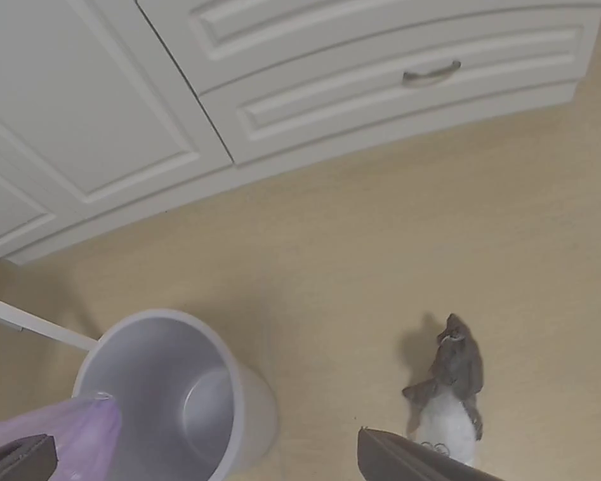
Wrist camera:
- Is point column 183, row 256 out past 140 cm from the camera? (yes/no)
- no
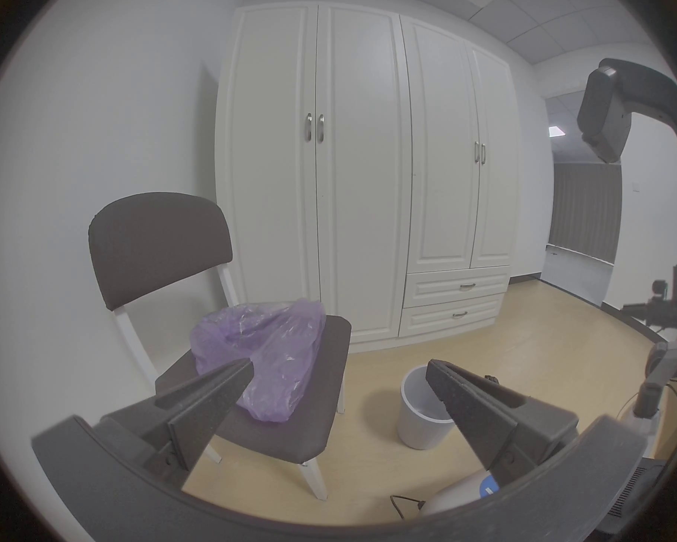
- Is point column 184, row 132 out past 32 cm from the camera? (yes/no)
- yes
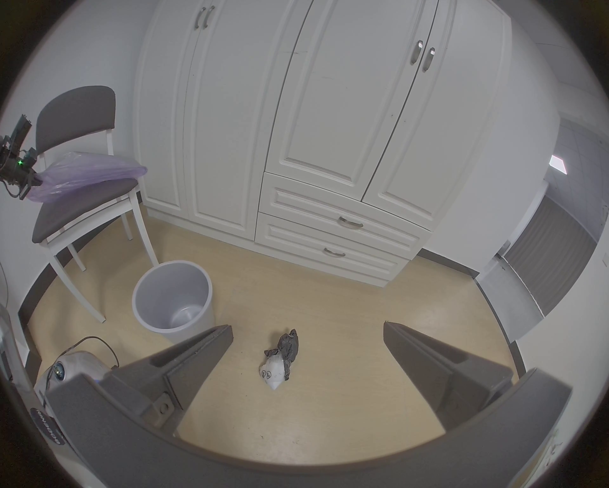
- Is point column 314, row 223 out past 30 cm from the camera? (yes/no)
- yes
